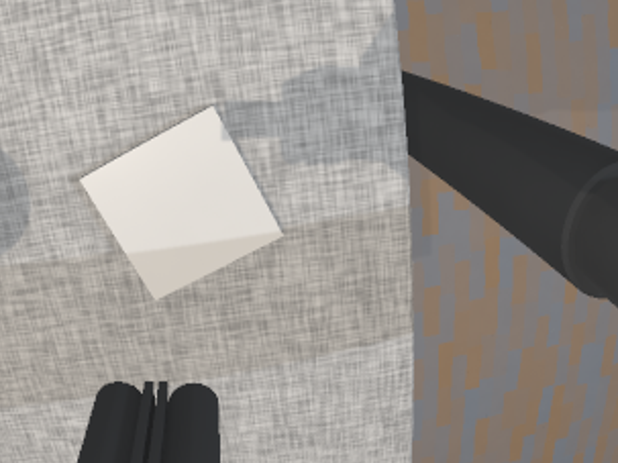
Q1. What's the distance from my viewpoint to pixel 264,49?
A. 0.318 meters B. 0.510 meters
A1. A.

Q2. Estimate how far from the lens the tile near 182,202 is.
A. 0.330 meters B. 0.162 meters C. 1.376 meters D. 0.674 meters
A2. A.

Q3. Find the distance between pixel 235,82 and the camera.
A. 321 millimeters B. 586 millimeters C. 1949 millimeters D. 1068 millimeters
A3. A.

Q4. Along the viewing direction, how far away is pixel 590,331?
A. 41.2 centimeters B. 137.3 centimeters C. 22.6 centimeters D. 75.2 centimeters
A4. B.

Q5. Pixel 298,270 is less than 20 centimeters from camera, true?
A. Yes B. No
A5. B.

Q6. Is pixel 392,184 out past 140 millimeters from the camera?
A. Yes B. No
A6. A.

